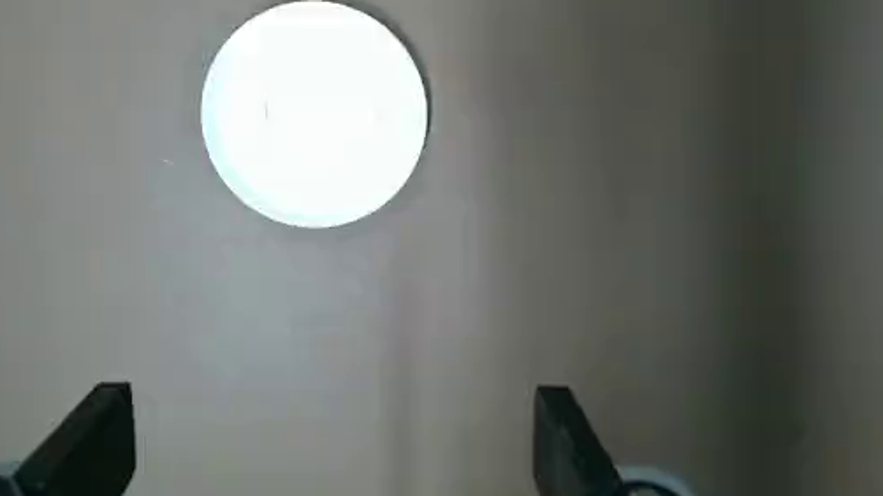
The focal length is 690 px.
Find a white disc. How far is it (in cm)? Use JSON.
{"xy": [315, 111], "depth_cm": 57.0}
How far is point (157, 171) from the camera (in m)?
0.588
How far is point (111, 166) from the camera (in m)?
0.588
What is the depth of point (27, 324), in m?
0.611
